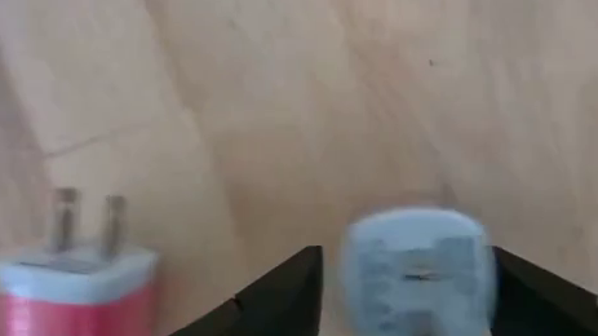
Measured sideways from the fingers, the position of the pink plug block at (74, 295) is 7 centimeters left.
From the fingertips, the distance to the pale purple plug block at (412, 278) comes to 2 centimeters.
